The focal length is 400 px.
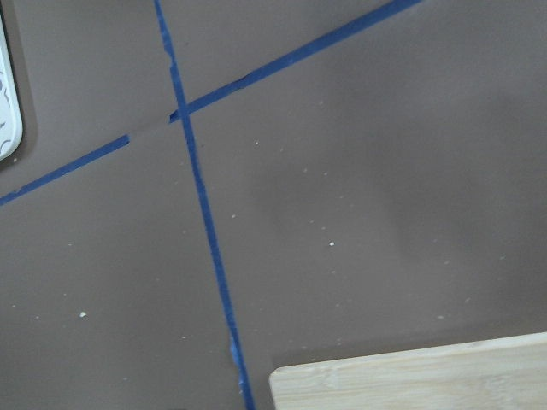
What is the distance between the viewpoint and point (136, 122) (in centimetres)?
39.4

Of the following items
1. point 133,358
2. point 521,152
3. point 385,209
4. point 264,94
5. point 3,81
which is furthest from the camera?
point 3,81

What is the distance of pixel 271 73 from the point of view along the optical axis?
0.327 meters

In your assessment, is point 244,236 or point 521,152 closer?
point 521,152

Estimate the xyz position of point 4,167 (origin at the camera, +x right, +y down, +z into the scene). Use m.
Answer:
(-0.337, -0.045, 0.492)

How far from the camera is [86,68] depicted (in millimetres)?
424

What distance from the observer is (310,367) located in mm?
301

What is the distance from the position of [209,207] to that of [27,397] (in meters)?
0.357

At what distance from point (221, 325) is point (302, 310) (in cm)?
8.1

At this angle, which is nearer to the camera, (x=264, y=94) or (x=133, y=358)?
(x=264, y=94)

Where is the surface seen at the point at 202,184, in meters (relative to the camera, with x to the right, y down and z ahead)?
(-0.066, -0.018, 0.361)

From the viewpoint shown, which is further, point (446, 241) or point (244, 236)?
point (244, 236)

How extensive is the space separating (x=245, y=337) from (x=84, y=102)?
11.84 inches

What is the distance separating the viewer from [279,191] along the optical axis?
0.327m

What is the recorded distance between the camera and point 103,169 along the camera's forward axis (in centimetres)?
41.5

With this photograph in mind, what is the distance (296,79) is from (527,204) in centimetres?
18.8

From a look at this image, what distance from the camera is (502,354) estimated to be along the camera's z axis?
24.5 cm

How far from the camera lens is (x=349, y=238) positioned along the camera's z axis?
0.990 ft

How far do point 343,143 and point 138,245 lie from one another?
0.228 meters

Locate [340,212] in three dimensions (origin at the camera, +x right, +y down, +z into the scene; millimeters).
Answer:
(51, 7, 304)

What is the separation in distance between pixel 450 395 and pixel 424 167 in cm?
15.2

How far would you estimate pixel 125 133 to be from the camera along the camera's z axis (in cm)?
40.2

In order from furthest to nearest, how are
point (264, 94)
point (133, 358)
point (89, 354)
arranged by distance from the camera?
1. point (89, 354)
2. point (133, 358)
3. point (264, 94)
